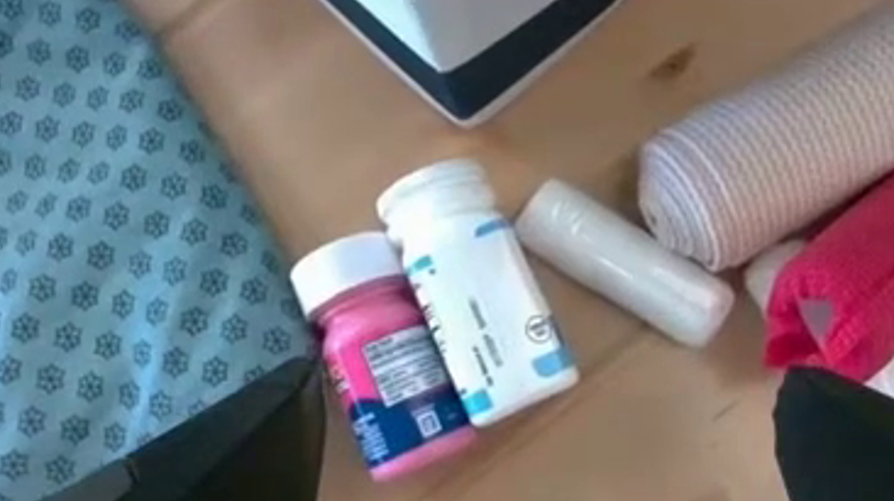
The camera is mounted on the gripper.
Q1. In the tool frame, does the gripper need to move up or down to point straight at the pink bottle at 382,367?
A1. Go down.

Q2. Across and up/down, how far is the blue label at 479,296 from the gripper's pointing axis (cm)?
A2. It's 1.0 cm left and 4.2 cm down in the gripper's frame.

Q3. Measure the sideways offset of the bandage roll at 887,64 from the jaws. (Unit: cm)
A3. From here, 12.6 cm right.

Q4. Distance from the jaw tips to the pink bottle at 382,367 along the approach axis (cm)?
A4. Roughly 13.5 cm.

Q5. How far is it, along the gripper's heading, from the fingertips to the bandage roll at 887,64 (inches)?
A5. The bandage roll at 887,64 is 6.8 in ahead.

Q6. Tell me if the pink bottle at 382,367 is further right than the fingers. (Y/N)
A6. N.

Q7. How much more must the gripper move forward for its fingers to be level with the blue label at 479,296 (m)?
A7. Approximately 0.134 m.

